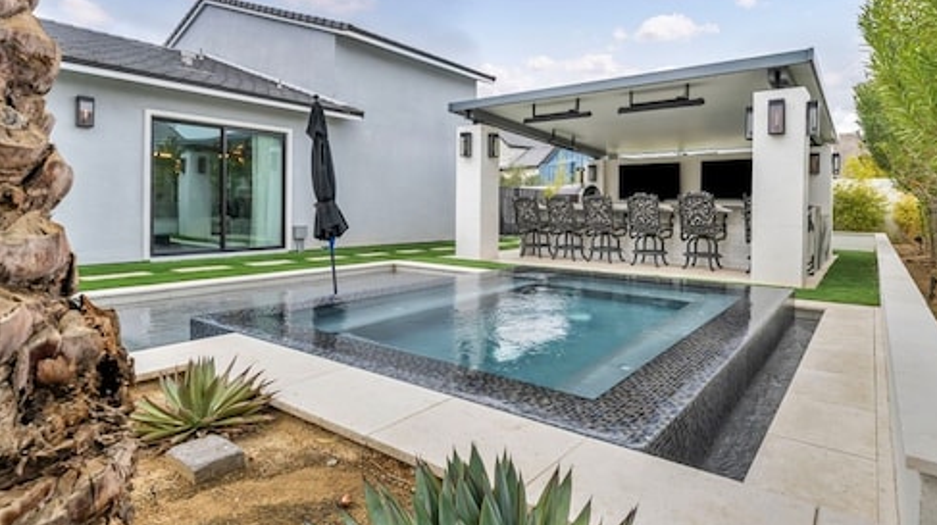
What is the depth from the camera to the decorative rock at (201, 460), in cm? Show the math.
Edge pixels: (176, 470), (241, 448)
Real span across the view ≈ 33.3 cm
Apparent span = √((241 − 176)² + (470 − 448)²) = 69 px
Focal length ≈ 520 px
Depth = focal length × real span ÷ apparent span = 520 × 33.3 ÷ 69 = 251.0 cm
